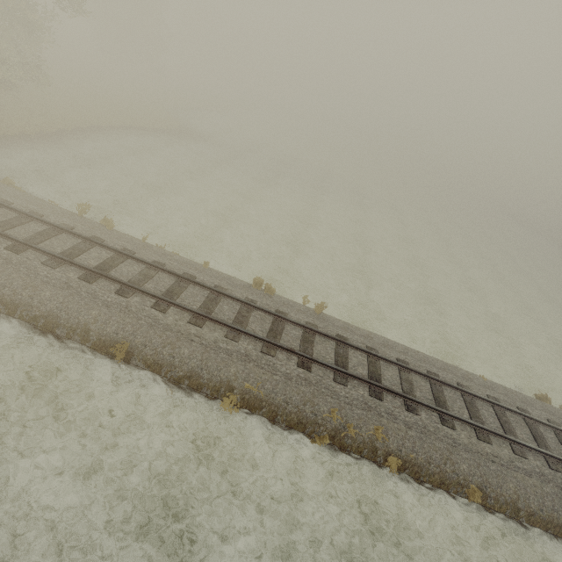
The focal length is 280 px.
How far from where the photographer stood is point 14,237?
10.3 m

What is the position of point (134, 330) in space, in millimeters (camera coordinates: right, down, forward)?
(-4862, 1650, 9344)

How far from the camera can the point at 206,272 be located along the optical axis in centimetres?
1287

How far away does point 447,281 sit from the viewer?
24.1m

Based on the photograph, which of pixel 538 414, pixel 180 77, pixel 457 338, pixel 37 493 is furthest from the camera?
pixel 180 77

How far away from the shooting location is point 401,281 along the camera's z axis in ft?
69.8

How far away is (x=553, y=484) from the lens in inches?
388

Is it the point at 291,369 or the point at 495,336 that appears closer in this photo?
the point at 291,369

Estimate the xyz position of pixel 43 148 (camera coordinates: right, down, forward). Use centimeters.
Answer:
(-1557, -866, 1842)

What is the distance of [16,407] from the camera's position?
25.0ft

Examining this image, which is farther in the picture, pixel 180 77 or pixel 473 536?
pixel 180 77

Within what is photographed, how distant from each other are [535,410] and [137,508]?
15.9 m

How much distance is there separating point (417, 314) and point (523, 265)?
2824 centimetres

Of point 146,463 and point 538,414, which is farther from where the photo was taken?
point 538,414

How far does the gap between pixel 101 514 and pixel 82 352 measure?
14.8 ft

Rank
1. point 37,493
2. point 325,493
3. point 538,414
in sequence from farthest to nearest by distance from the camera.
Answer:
1. point 538,414
2. point 325,493
3. point 37,493

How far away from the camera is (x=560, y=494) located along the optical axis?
965cm

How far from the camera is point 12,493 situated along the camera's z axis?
6.38m

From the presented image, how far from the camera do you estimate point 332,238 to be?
2339 cm
